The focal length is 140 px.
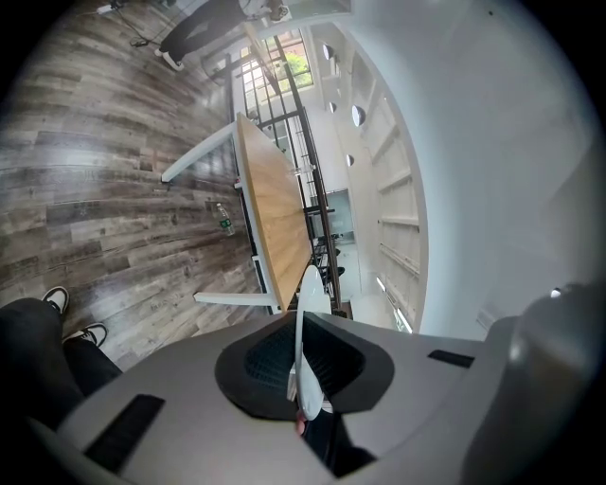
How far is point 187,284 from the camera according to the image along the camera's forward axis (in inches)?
33.25

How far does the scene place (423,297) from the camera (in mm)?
1529

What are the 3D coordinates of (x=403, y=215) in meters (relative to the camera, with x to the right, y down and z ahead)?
(3.381, -0.874, 4.115)

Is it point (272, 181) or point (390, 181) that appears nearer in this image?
point (272, 181)

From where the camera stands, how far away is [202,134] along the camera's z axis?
103.7cm

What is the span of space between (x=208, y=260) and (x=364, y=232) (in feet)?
19.422

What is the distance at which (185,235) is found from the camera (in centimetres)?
88.5

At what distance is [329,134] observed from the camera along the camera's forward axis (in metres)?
5.115

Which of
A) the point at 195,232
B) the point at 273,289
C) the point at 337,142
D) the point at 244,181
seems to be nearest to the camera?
the point at 244,181

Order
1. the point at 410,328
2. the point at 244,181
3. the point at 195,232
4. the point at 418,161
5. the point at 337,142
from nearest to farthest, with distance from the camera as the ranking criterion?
the point at 244,181, the point at 195,232, the point at 418,161, the point at 410,328, the point at 337,142

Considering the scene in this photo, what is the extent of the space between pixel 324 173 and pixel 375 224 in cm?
305.9

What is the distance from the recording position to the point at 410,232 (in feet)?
12.402

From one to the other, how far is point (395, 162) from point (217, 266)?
5404mm

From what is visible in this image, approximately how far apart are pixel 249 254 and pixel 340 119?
21.352ft

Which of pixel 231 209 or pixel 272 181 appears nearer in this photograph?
pixel 272 181

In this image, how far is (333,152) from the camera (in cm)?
532.8

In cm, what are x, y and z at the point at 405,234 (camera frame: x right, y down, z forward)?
(339.8, -24.1, 407.4)

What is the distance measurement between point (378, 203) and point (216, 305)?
20.452 ft

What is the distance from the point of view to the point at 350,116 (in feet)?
15.117

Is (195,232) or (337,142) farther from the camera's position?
(337,142)

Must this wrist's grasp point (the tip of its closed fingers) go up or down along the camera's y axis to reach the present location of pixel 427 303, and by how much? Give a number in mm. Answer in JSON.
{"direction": "down", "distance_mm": 790}

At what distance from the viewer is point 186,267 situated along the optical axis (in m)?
0.862

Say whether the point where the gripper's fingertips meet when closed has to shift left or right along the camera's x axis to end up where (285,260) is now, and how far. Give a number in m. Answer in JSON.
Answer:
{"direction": "left", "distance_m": 0.100}

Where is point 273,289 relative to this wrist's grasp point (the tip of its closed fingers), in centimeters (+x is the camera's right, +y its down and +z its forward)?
(-14.6, 17.7, 55.2)

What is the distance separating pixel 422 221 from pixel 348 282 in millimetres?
5329

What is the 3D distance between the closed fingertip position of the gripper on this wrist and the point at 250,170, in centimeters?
60.7

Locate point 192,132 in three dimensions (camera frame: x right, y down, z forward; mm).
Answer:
(-1000, -1007, 921)
